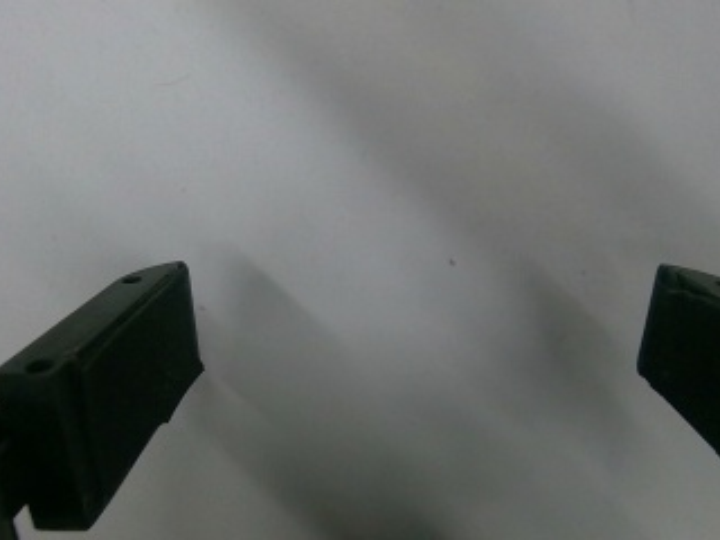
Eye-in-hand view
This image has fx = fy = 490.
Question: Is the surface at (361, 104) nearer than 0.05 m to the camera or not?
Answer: no

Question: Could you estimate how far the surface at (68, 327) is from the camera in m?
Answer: Depth: 0.067 m.

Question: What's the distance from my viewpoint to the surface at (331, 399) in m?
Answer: Its depth is about 0.111 m.

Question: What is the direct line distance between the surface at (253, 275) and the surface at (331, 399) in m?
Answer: Close to 0.033 m.

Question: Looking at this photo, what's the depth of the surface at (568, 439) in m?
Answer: It's about 0.115 m away.

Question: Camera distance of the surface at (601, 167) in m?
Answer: It's roughly 0.112 m from the lens.

